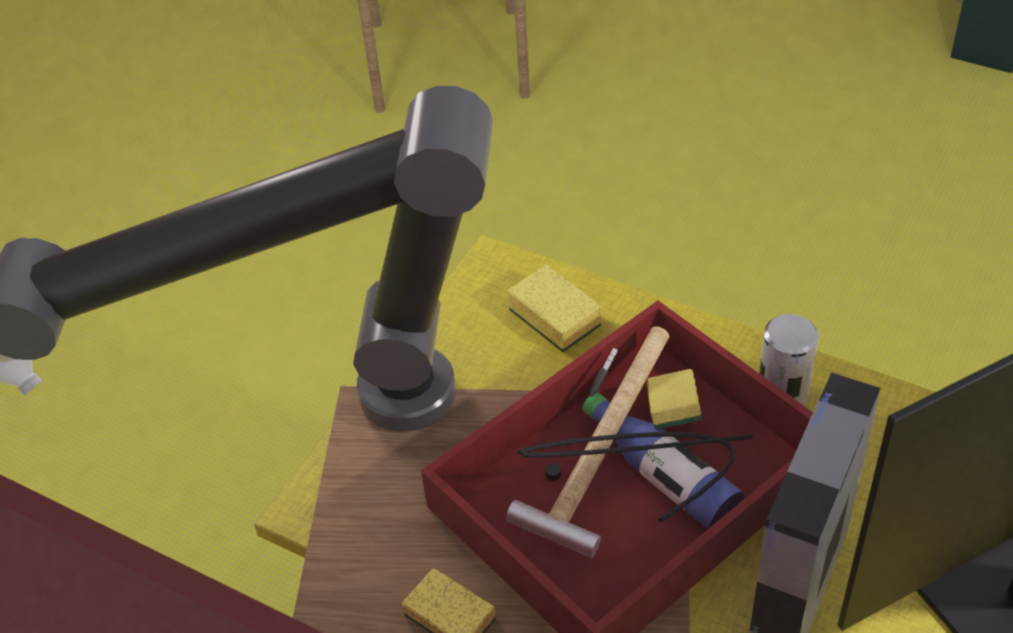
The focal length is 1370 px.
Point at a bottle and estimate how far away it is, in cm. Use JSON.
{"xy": [672, 468], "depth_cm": 162.5}
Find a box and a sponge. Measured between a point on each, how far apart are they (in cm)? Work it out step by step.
Box: pixel (813, 509), depth ≈ 132.4 cm
Sponge: pixel (673, 399), depth ≈ 166.6 cm
Offset across the image ≈ 12.7 cm
Depth offset = 166.6 − 132.4 = 34.2 cm
Straight-line distance = √(offset across the image² + depth offset²) = √(12.7² + 34.2²) = 36.5 cm
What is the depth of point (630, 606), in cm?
148.4
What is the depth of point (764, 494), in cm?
157.5
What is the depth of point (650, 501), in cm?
166.2
